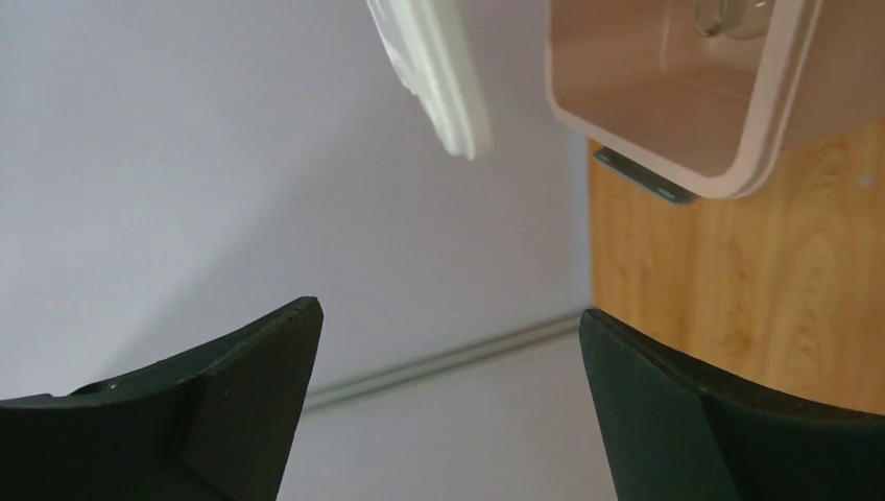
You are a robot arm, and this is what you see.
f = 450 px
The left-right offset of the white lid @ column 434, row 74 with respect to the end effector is 0.3 in left.
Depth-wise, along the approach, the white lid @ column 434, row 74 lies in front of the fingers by 3.6 in.
